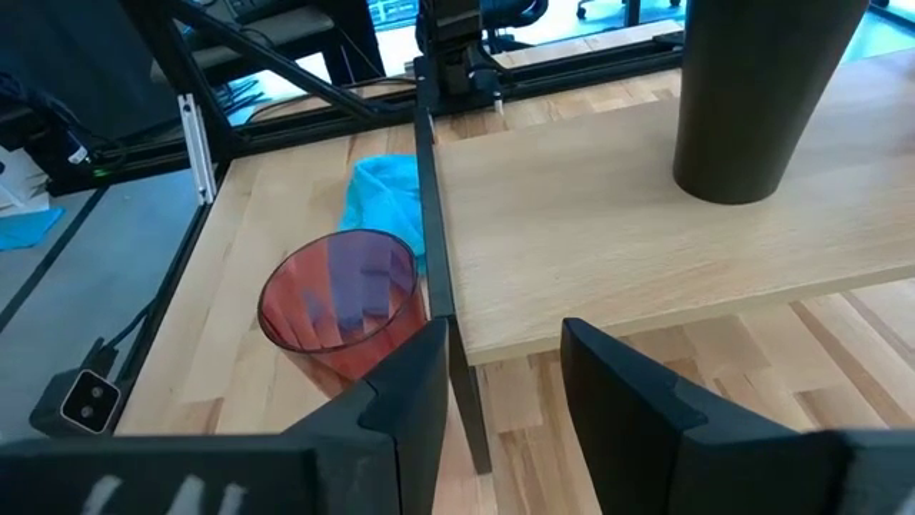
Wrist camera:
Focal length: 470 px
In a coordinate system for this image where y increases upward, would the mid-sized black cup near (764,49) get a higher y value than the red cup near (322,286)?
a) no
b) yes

b

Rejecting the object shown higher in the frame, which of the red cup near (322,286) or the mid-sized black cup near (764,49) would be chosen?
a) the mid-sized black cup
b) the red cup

b

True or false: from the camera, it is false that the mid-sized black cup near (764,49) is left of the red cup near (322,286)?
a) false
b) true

b

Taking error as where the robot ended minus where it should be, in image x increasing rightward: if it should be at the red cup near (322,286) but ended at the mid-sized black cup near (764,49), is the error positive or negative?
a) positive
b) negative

a

